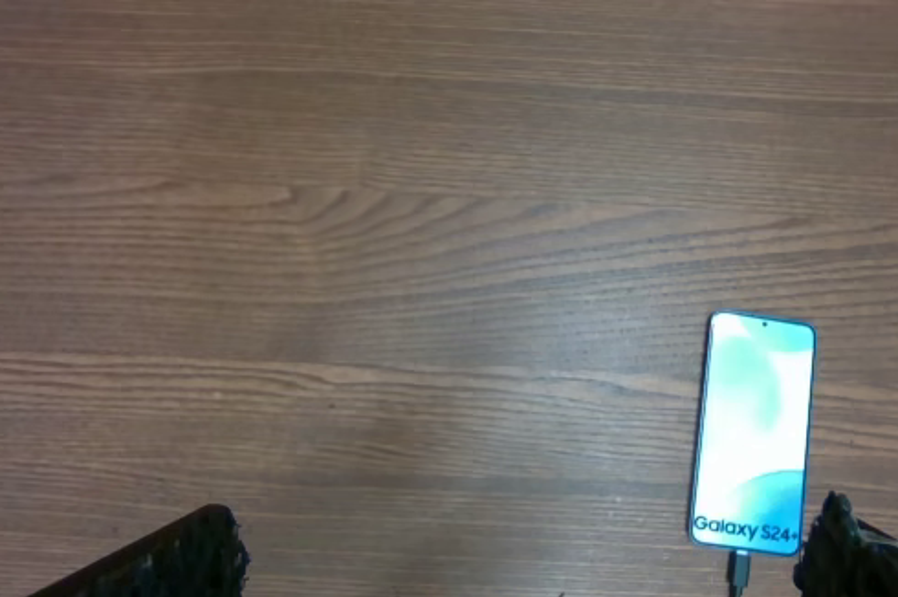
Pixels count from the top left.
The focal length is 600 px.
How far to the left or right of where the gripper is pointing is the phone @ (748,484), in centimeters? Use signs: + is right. 14.4
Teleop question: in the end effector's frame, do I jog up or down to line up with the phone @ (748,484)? down
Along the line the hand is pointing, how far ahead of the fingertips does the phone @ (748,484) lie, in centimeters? 24.0
